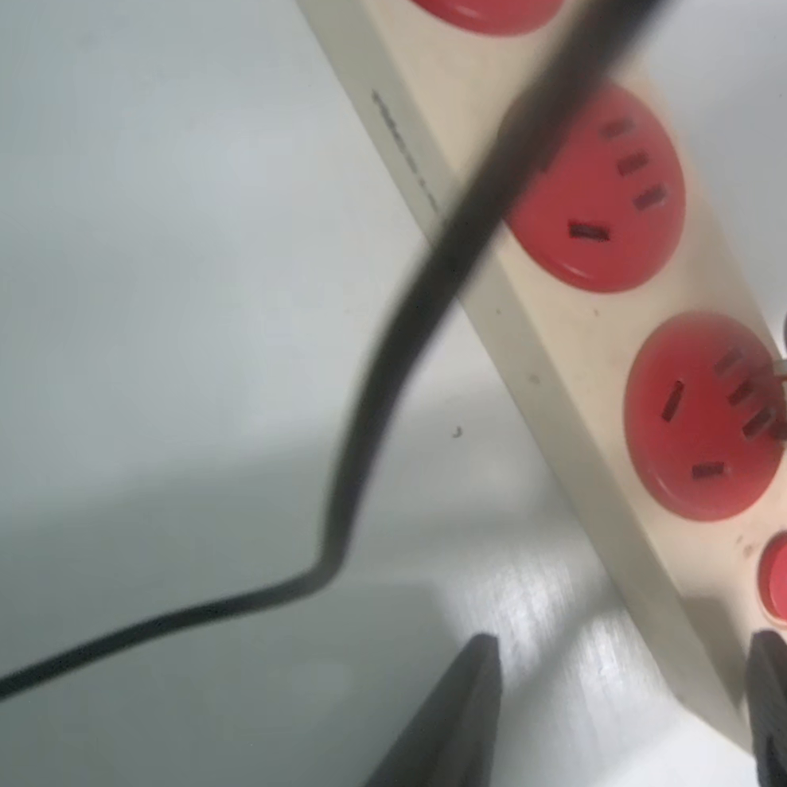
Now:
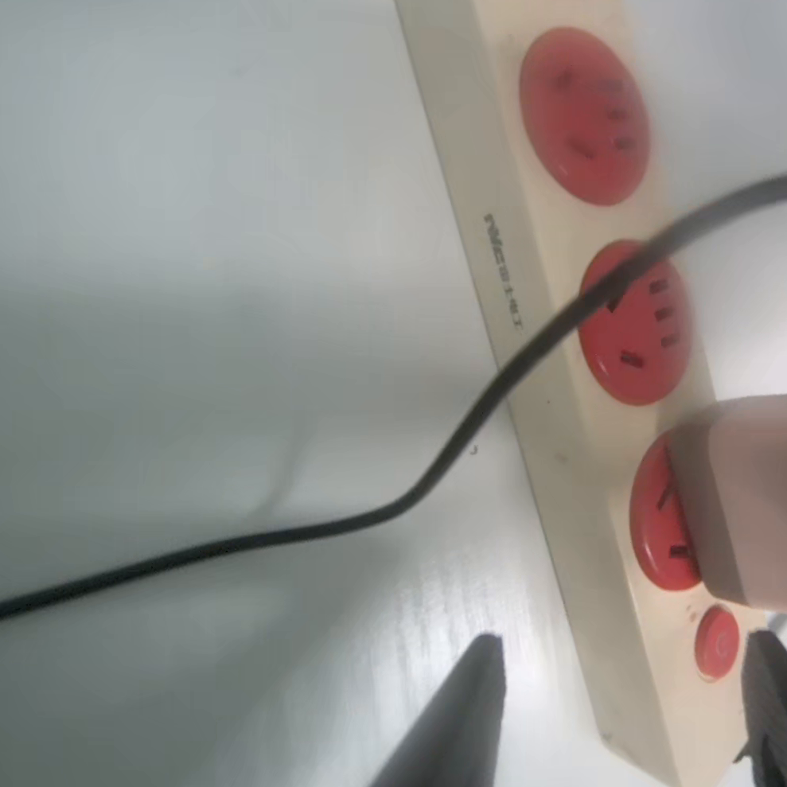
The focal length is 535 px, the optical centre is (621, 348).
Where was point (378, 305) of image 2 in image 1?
[279, 229]
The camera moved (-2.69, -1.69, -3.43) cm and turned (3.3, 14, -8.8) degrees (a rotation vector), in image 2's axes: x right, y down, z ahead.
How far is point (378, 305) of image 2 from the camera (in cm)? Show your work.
In image 1: (279, 229)
Lens distortion: small
Without the rotation = (279, 229) rotated by (-3.3, -14, 8.8) degrees = (91, 167)
Parallax in x = 91 - 378 = -287 px
Pixels from centre = 91 - 621 = -530 px
Depth = (focal length * move right - pixels from centre * move ahead) / parallax = (535 * (-2.69) - (-530) * (-3.43)) / (-287) = (-1439.15 - 1817.9) / (-287) = -3257.05 / (-287) = 11.3 cm
